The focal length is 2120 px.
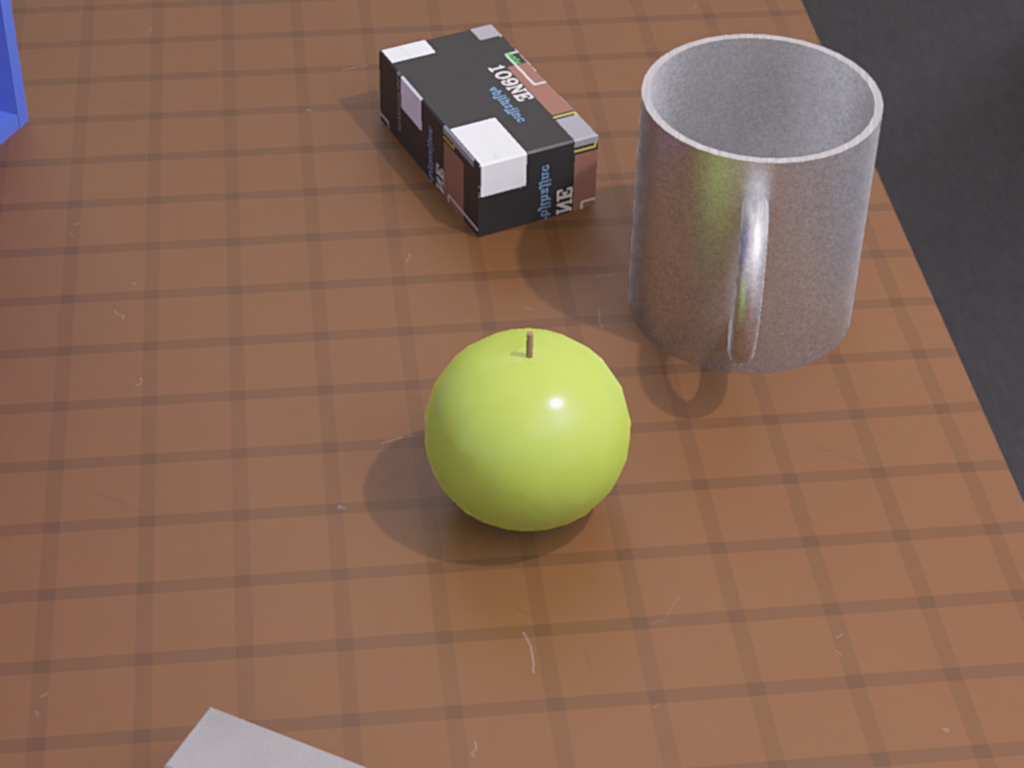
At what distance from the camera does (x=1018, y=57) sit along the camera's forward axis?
8.600ft

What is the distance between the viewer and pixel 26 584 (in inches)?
29.04

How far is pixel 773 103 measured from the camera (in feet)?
2.808

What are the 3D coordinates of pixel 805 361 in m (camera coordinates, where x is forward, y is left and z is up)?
(0.838, -0.116, 0.009)

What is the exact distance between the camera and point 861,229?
82.1 cm

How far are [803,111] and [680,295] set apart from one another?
3.80 inches

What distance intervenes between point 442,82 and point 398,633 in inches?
11.72

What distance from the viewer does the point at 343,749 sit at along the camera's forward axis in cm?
68.3

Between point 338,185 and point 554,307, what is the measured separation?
0.127 m

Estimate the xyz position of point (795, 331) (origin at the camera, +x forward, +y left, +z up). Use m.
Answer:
(0.824, -0.110, 0.020)

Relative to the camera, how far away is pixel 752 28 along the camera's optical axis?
104.0cm

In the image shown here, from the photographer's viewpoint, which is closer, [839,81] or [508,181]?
[839,81]

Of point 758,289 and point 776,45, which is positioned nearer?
point 758,289

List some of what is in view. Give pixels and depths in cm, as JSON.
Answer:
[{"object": "mug", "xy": [751, 201], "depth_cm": 77.3}]

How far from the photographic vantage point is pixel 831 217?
795mm

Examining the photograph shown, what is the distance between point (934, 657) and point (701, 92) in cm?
25.6

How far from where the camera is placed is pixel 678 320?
829mm

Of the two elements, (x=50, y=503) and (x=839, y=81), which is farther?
(x=839, y=81)
